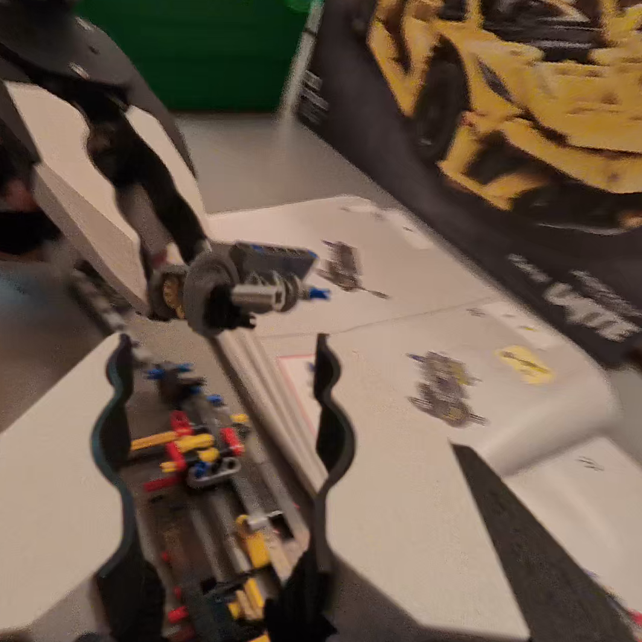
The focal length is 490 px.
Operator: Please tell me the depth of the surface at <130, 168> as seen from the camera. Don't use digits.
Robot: two hundred seventeen millimetres
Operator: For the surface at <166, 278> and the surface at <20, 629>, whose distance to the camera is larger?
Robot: the surface at <166, 278>
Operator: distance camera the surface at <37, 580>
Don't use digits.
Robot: fifty-seven millimetres
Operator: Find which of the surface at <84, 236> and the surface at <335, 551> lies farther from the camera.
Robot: the surface at <84, 236>
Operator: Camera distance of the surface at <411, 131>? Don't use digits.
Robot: four hundred forty-six millimetres
